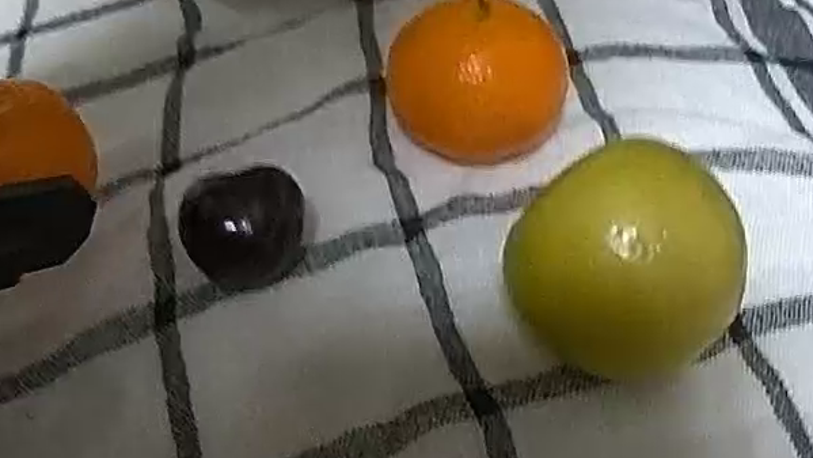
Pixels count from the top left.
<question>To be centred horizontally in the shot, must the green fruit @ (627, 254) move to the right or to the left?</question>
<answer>left</answer>
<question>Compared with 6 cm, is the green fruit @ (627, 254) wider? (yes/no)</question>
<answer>no</answer>
